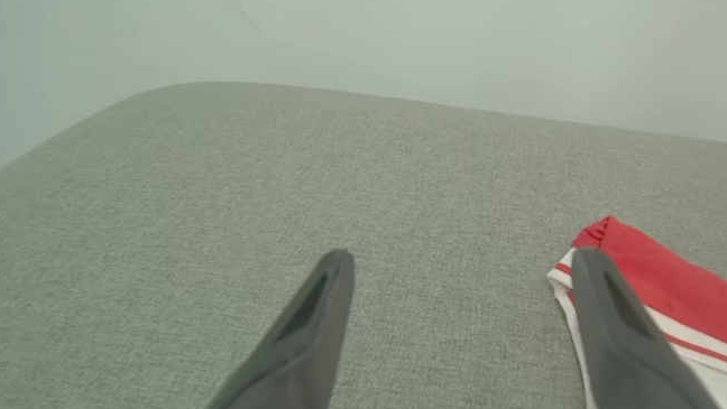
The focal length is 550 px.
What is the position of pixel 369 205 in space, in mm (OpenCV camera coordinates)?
(5, 1, 306)

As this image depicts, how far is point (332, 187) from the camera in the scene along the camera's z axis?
32.4cm

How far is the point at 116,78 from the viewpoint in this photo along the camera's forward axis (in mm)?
730

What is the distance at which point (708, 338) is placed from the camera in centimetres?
20.9

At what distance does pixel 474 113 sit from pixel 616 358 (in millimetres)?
376

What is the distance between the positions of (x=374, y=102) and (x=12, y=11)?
510 millimetres

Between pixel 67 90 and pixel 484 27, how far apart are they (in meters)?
0.523

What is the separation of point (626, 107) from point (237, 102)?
414mm

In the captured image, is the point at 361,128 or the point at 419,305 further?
the point at 361,128

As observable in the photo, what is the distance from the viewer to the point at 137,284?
0.264 meters

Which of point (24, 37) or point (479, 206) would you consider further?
point (24, 37)

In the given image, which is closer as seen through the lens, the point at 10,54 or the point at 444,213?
the point at 444,213

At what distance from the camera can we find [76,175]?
14.35 inches

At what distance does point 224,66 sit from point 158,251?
1.464 ft

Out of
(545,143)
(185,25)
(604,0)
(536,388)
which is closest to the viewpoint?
(536,388)

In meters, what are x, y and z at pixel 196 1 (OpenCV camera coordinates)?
(-0.179, -0.223, 0.656)

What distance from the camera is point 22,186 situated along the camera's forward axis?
361mm

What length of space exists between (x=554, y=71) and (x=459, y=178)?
330 millimetres

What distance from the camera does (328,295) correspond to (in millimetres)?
94

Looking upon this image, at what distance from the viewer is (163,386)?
214 mm

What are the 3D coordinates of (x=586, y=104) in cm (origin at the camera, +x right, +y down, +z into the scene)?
(25.3, -11.5, 59.8)

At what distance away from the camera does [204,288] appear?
0.844 ft

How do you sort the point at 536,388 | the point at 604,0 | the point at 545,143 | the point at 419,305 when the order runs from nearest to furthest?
the point at 536,388 < the point at 419,305 < the point at 545,143 < the point at 604,0
